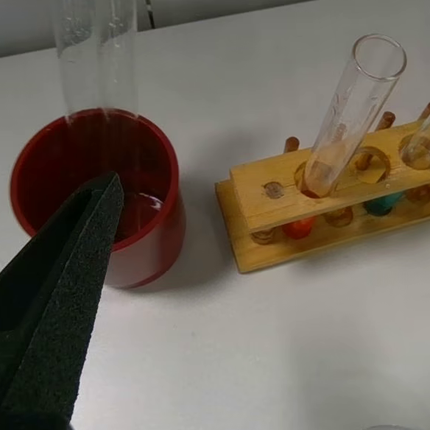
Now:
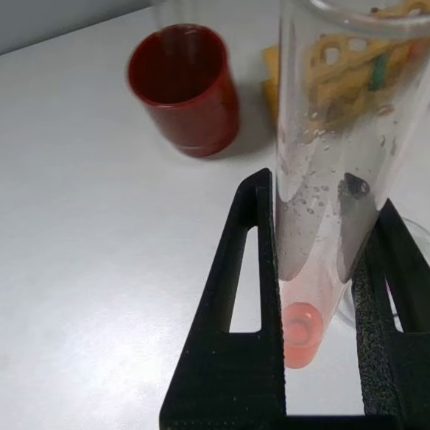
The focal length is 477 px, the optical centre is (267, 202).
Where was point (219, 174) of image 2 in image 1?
[150, 315]
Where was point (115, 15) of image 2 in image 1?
[12, 51]
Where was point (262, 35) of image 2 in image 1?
[219, 109]
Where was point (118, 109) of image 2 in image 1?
[2, 198]
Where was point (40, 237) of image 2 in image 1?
out of view
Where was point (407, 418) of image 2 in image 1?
on the gripper
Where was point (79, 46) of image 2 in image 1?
out of view
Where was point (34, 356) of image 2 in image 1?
out of view
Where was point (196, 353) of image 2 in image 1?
on the gripper
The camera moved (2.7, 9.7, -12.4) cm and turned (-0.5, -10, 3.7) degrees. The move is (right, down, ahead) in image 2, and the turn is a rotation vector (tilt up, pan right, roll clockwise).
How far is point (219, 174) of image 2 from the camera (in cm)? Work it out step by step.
Same point in image 1: (150, 315)
Lens distortion: small
Without the rotation = (150, 315) rotated by (0.5, 10, -3.7) degrees = (243, 312)
Shift in y = 312 - 174 = 138 px
Pixels from centre = 312 - 202 = 110 px
Depth = (focal length · move down - pixels from centre · move ahead) / shift = (477 · 9.7 - 110 · (-12.4)) / 138 = (4626.9 - (-1364)) / 138 = 5990.9 / 138 = 43.4 cm
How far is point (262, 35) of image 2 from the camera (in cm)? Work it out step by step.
Same point in image 1: (219, 109)
Lens distortion: small
Without the rotation = (219, 109) rotated by (0.5, 10, -3.7) degrees = (296, 106)
Shift in y = 106 - 35 = 71 px
Pixels from centre = 106 - 202 = -96 px
Depth = (focal length · move down - pixels from centre · move ahead) / shift = (477 · 9.7 - (-96) · (-12.4)) / 71 = (4626.9 - 1190.4) / 71 = 3436.5 / 71 = 48.4 cm
